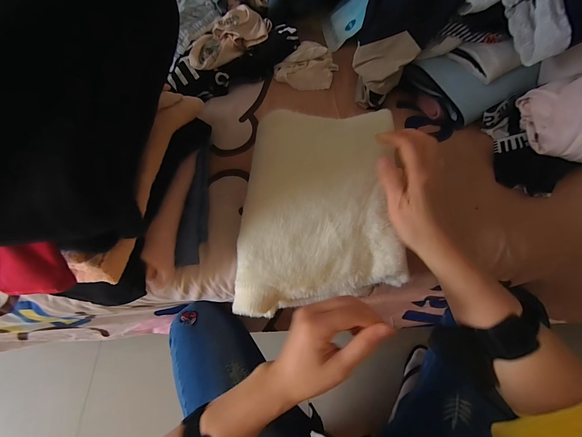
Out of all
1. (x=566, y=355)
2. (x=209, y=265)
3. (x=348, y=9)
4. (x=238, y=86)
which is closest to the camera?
(x=566, y=355)

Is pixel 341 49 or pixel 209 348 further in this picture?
pixel 341 49

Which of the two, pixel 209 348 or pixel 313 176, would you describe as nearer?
pixel 313 176

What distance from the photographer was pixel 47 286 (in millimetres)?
285

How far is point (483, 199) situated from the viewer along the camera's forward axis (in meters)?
0.42

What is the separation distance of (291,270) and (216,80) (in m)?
0.42

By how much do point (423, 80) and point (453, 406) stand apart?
0.53 m

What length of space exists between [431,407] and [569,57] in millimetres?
589

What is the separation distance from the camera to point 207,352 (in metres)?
0.49

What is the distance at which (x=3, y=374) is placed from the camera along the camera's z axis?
1.00m

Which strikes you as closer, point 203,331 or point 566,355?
point 566,355

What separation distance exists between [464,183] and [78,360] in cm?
145.7

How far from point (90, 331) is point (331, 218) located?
0.56m

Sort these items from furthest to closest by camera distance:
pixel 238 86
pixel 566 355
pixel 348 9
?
pixel 348 9 → pixel 238 86 → pixel 566 355

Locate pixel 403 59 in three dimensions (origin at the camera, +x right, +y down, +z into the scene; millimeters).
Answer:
(192, -271, 479)

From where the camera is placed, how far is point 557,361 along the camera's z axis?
267mm

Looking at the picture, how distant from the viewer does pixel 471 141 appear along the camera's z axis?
472 millimetres

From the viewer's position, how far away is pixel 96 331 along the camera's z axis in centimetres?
58.7

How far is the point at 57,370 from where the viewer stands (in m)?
1.10

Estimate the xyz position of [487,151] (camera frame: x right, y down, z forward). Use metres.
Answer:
(0.317, -0.108, 0.455)

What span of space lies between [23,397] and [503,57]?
1.72 meters

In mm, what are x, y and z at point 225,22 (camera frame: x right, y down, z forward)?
(-133, -396, 568)

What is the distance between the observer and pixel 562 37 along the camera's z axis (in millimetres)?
392
